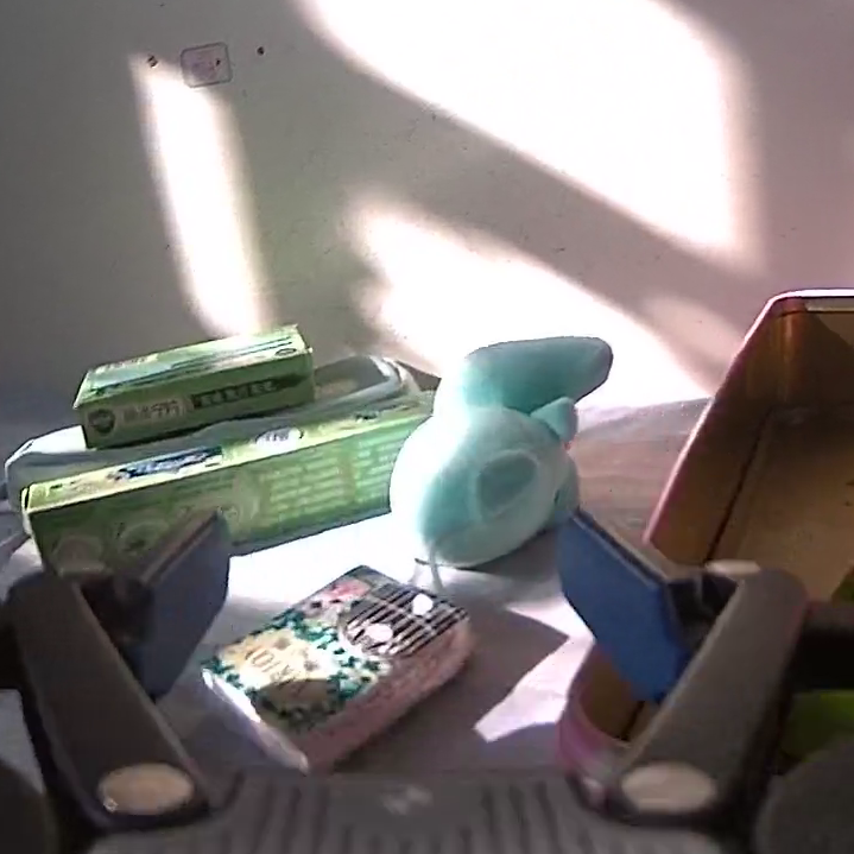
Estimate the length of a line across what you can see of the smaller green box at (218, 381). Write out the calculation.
Physical size ≈ 12.6 cm
Edges: (74, 415), (314, 360)
Apparent size = sqrt((314 - 74)^2 + (415 - 360)^2) = 246 px
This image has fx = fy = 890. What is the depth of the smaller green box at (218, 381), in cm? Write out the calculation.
Distance from the camera = focal length * physical size / apparent size = 890 * 12.6 / 246 = 45.6 cm
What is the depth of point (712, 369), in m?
0.465
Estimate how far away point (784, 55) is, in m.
0.396
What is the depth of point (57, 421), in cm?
56.3
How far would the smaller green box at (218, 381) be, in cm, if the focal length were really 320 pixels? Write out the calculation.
Distance from the camera = focal length * physical size / apparent size = 320 * 12.6 / 246 = 16.4 cm
